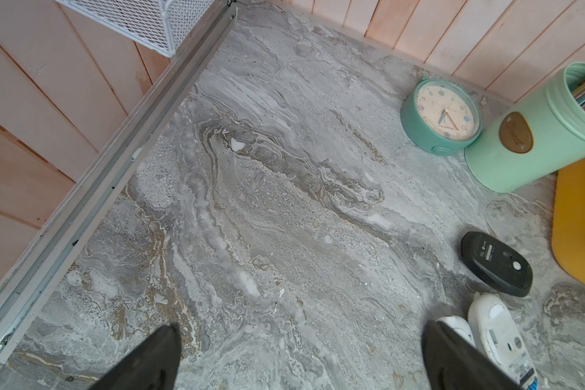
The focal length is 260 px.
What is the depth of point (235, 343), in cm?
27.8
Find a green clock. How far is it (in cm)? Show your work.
Location: (441, 116)
Edges: (412, 93), (470, 143)
Size in pixels = sqrt((470 - 412)**2 + (143 - 93)**2) = 77 px
True size ~ 11.4 cm
Distance from the camera = focal length * true size / size in pixels = 260 * 11.4 / 77 = 38.5 cm
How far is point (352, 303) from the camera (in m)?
0.314
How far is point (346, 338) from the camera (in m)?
0.298
